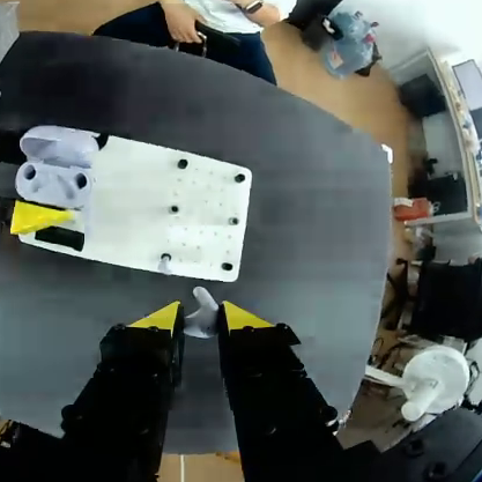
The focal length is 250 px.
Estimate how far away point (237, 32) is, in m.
0.650
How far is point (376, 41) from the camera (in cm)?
151.6
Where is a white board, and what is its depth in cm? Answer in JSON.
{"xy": [128, 222], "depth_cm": 28.9}
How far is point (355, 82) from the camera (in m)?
1.592
